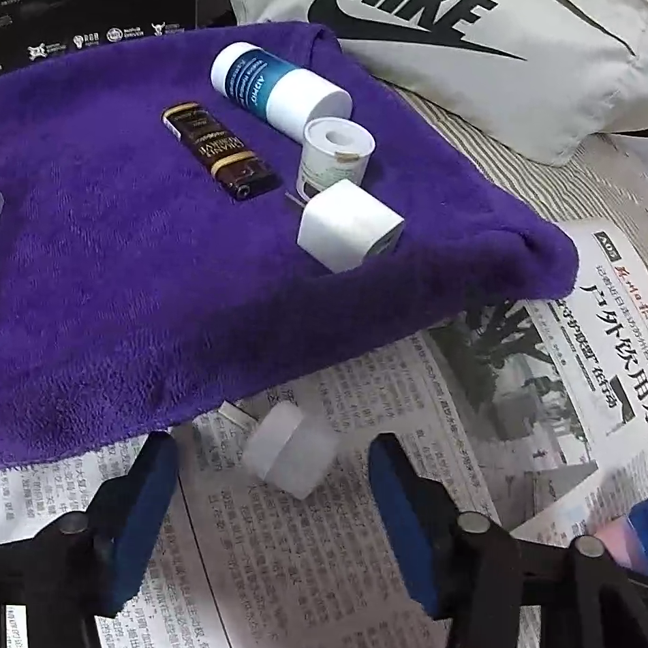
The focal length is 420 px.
In reality, the small white block is 2.5 cm wide.
Between the purple towel and the small white block, the one lying at greater depth is the purple towel.
